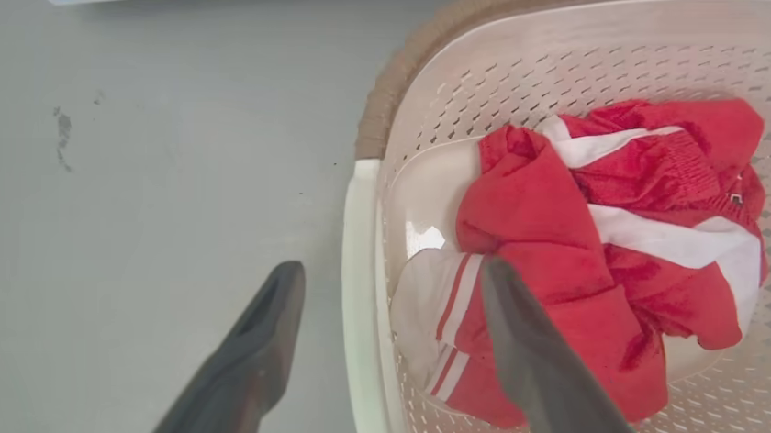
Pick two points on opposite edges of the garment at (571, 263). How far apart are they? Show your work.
True size ~ 22.0 cm
Edges: (405, 268), (763, 259)
Size in pixels = sqrt((763 - 405)**2 + (268 - 259)**2) = 358 px
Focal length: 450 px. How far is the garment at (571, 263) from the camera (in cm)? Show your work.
Distance from the camera = focal length * true size / size in pixels = 450 * 22.0 / 358 = 27.7 cm
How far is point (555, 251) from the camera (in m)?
0.24
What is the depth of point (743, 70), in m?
0.25
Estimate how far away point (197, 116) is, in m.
0.32
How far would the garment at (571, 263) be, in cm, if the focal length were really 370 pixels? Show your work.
Distance from the camera = focal length * true size / size in pixels = 370 * 22.0 / 358 = 22.7 cm
